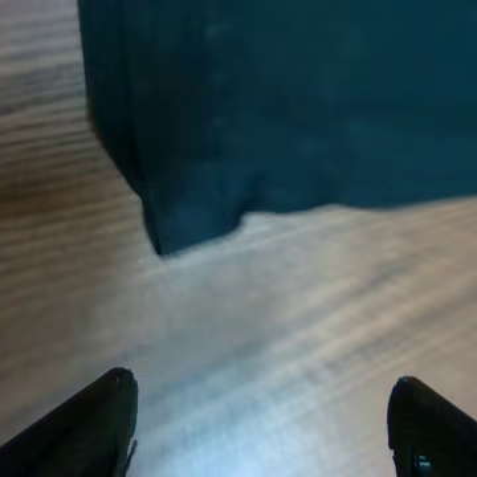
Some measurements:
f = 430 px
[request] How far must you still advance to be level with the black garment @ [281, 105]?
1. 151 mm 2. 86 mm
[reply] 2.
